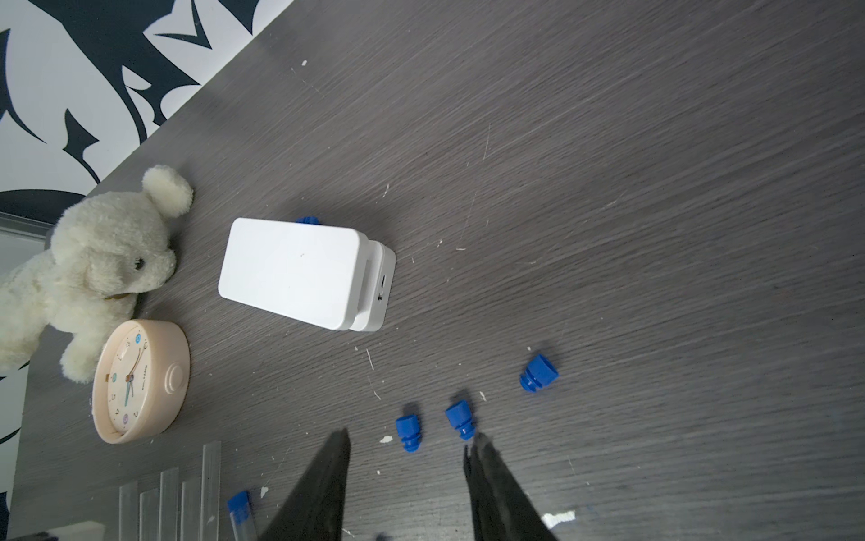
[request] How much more forward travel do the fingers need to be level with the blue stopper at pixel (542,374)? (Unit: cm)
[reply] 7.7
[request] how much do we shift the wrist sideways to center the fingers on the test tube at pixel (239,504)
(Unit: cm) Count right as positive.
[reply] -16.3
[request] How far must the arm move sideways so the gripper is aligned with the beige clock? (Unit: cm) Use signs: + is right.
[reply] -30.4
[request] Is 23 centimeters more than the distance from the fingertips to the cream plush dog? True or false?
[reply] false
[request] What is the distance between the camera and the test tube at pixel (239,504)? (Unit: cm)
[reply] 27.4
[request] what's the side-to-side gap from the fingers to the blue stopper at pixel (542,374)
(Unit: cm) Positive means right.
[reply] 7.5
